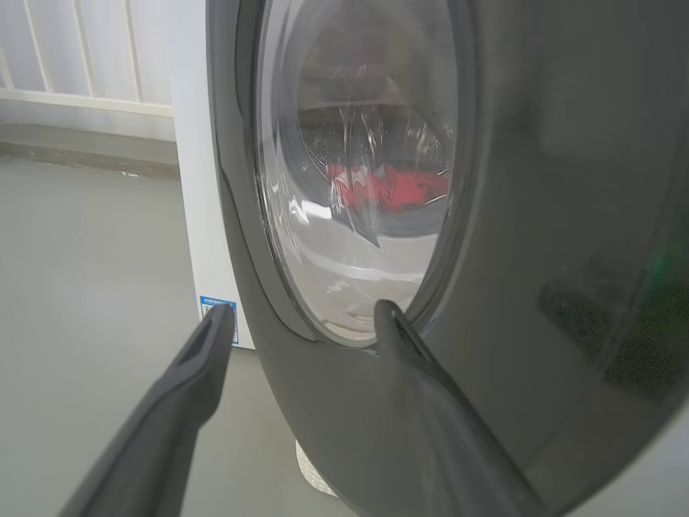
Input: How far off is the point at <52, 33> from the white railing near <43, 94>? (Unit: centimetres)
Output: 17.6 cm
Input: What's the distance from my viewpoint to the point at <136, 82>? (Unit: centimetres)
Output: 89.8 cm
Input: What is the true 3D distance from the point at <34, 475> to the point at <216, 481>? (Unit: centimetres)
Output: 24.5 cm
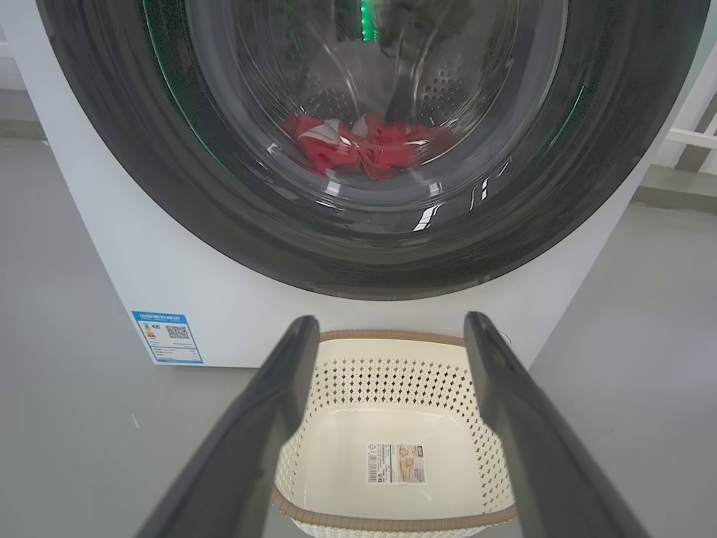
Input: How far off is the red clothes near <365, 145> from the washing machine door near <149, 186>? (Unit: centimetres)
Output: 22.5 cm
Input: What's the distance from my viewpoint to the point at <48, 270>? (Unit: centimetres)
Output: 73.6 cm
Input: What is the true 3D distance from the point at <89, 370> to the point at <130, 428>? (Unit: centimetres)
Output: 13.3 cm
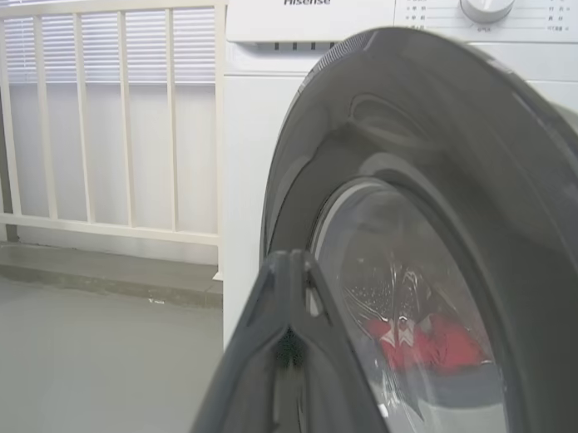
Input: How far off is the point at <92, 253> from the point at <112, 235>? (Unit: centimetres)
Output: 19.7 cm
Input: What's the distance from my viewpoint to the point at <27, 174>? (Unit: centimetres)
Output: 124.1 cm
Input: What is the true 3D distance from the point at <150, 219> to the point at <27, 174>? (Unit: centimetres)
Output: 42.3 cm
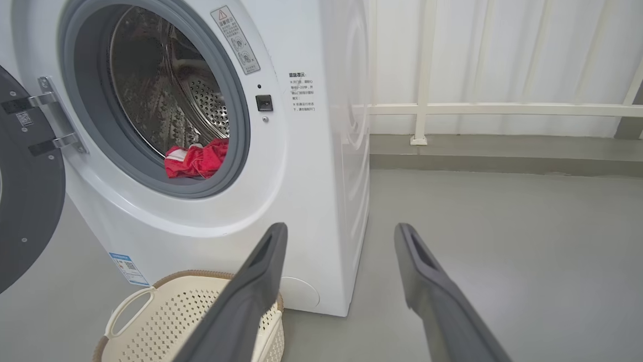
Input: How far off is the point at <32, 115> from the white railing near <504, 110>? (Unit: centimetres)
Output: 133.2 cm
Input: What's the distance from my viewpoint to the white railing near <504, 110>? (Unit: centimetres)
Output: 101.6 cm
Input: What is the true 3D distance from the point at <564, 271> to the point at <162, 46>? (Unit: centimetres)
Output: 109.7 cm
